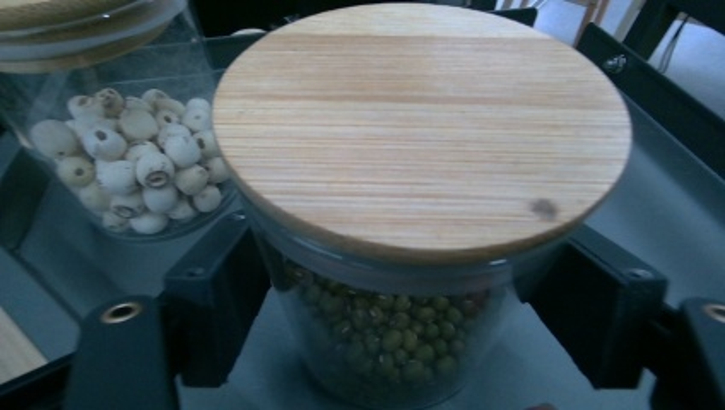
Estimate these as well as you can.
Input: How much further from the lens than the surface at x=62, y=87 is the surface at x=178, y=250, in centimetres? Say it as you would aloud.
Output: four centimetres
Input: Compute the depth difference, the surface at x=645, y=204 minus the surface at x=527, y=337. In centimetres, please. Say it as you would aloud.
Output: five centimetres
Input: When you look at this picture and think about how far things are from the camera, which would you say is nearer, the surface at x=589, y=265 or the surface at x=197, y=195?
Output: the surface at x=589, y=265
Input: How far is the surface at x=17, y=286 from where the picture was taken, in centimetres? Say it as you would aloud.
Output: thirteen centimetres
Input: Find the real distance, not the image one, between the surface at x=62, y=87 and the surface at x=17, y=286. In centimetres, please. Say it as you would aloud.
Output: seven centimetres
